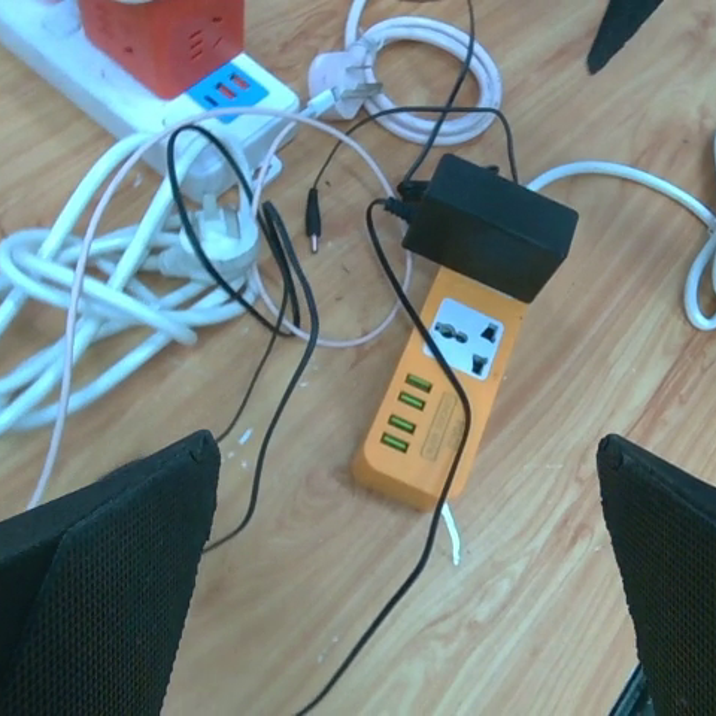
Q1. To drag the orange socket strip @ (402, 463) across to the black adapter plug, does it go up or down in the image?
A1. up

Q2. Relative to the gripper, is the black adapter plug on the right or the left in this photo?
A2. right

